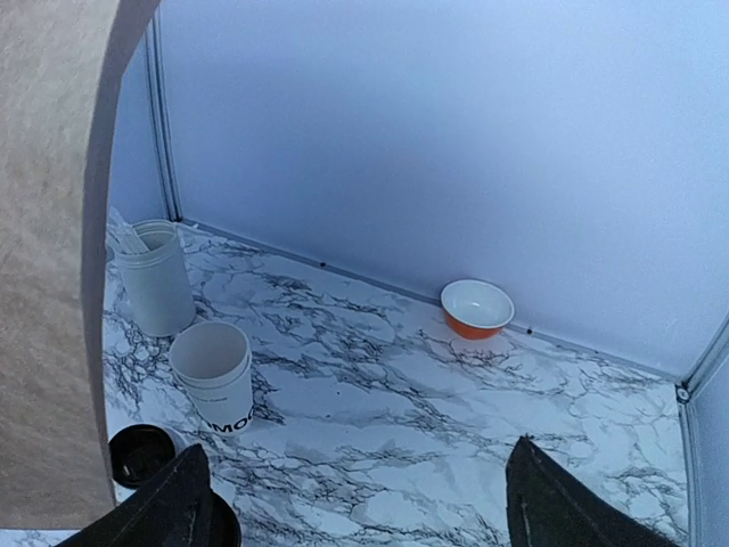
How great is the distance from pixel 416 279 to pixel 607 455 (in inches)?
17.15

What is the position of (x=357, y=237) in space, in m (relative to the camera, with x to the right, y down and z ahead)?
(0.004, -0.060, 0.719)

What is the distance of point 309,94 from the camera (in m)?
0.619

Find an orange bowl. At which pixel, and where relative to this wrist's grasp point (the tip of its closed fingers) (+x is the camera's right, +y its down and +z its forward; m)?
(477, 309), offset (0.200, 0.012, 0.527)

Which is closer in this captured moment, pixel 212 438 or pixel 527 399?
pixel 212 438

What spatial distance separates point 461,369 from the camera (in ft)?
1.789

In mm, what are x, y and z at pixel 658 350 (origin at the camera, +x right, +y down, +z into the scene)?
(529, 139, 533)

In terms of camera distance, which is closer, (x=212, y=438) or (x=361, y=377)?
(x=212, y=438)

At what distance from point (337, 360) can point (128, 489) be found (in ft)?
1.100

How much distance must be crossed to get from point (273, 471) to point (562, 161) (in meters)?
0.550

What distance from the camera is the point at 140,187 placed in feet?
2.700

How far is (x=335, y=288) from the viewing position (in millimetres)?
698

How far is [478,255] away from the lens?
62.2 centimetres

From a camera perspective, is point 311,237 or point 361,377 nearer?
point 361,377

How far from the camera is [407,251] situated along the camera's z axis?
68.4 cm

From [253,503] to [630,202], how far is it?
62.3cm

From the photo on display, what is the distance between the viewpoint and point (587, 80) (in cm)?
41.8

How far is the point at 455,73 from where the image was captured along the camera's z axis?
1.639 feet
